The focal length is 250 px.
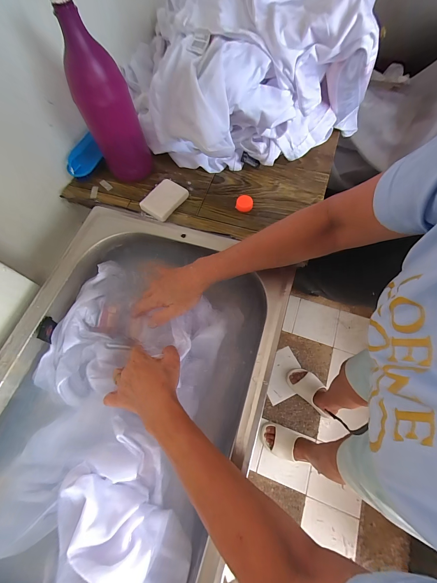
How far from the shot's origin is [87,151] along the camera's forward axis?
1.574ft

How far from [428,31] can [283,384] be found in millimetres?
1500

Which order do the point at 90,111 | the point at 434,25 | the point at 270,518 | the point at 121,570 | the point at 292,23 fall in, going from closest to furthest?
the point at 270,518 → the point at 121,570 → the point at 292,23 → the point at 90,111 → the point at 434,25

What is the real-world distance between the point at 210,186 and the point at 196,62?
0.608 feet

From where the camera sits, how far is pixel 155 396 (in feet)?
1.04

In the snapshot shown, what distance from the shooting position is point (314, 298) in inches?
49.09

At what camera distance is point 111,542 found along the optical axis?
12.28 inches

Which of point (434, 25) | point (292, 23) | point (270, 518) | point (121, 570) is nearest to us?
point (270, 518)

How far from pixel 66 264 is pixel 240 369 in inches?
13.87

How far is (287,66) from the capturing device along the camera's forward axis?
352mm

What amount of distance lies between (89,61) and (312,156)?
0.42 meters

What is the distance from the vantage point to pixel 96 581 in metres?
0.28

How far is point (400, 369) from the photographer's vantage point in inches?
8.02

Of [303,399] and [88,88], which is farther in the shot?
[303,399]

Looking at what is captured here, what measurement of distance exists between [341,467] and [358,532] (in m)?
0.65

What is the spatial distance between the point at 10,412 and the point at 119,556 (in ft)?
0.86

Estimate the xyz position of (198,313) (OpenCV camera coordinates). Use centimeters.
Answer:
(-3.4, 3.8, 43.3)

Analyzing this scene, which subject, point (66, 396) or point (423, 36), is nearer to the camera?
point (66, 396)

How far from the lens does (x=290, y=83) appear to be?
37.3cm

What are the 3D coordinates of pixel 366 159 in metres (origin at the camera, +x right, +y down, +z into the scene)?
(0.585, -0.519, 0.986)

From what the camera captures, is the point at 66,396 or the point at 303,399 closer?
the point at 66,396

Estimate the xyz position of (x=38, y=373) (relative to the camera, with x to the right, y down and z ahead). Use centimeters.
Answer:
(-29.4, 13.4, 40.7)

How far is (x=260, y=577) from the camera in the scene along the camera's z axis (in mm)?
208
